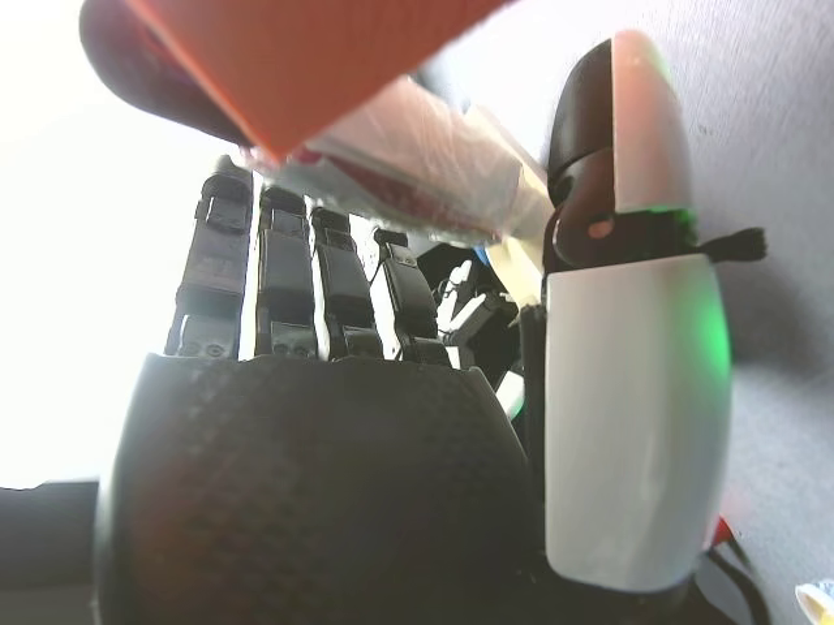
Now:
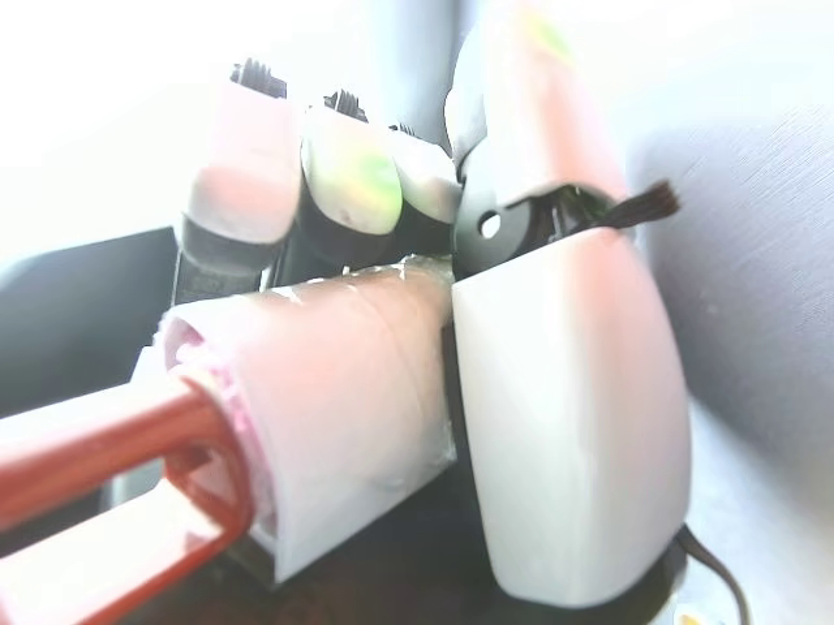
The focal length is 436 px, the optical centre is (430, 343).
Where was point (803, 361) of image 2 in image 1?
[740, 282]
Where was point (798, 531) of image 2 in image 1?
out of view
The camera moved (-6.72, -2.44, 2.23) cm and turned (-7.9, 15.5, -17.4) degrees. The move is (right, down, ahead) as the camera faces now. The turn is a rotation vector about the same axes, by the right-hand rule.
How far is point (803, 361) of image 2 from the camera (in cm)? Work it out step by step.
Match in image 1: (740, 282)
Lens distortion: too large to triangulate
Estimated depth ≈ 16.2 cm
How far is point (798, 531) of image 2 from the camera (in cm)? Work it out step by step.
Match in image 1: out of view, so can't triangulate
Estimated depth ≈ 18.2 cm
